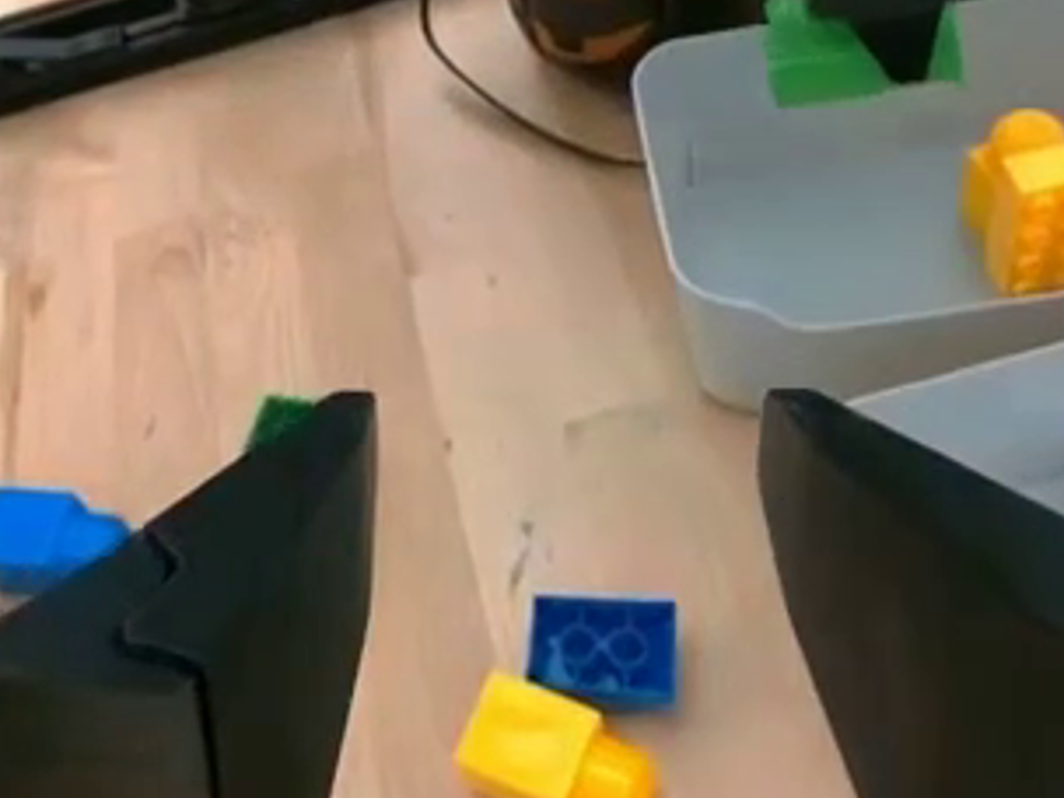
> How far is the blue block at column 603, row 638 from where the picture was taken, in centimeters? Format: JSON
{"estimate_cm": 37.6}
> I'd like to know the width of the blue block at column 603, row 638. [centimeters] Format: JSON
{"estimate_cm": 3.4}
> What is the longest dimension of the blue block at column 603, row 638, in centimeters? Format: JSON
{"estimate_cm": 4.7}
